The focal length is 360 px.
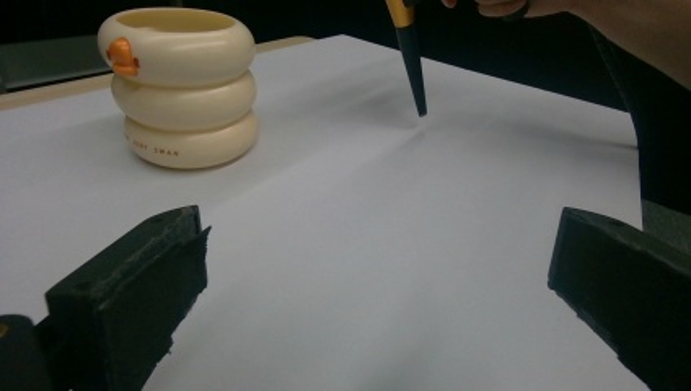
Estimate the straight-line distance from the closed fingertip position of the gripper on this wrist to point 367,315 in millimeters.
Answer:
97

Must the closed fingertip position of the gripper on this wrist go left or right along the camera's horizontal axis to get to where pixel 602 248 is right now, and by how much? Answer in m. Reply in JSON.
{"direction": "right", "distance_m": 0.046}

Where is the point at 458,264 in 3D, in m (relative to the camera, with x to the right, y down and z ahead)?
(0.073, 0.045, 0.230)

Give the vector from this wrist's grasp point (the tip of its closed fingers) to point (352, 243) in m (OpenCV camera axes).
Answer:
(-0.005, 0.024, 0.120)

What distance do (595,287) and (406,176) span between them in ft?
0.756

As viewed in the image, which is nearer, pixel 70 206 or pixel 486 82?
pixel 70 206

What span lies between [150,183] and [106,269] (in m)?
0.226

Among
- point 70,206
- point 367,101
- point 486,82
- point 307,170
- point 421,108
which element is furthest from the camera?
point 486,82

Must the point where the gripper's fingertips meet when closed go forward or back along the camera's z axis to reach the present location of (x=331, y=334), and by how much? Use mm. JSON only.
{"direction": "forward", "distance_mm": 66}

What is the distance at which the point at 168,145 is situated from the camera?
253mm

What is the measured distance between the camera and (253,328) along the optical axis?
0.177 m

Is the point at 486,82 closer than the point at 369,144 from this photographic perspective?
No

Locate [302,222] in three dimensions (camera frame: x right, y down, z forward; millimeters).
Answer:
(-30, 18, 244)

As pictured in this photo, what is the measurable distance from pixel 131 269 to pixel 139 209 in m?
0.201

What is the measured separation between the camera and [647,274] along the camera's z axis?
2.63 inches

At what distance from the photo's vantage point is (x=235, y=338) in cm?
17.2

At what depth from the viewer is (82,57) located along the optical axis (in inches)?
57.96

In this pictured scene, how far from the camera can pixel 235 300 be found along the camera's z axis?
0.619 ft

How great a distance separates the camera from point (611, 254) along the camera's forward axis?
7.3cm

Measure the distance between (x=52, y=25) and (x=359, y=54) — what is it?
153.0 centimetres

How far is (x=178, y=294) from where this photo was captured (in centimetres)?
7.4

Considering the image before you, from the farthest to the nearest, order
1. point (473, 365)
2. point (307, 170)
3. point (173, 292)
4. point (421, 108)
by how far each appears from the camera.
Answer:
point (421, 108), point (307, 170), point (473, 365), point (173, 292)

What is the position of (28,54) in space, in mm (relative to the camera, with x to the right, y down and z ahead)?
(-1220, -543, 1353)

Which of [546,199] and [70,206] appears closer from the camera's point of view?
[70,206]

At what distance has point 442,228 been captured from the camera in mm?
256

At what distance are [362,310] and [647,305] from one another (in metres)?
0.142

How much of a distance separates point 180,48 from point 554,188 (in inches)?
12.64
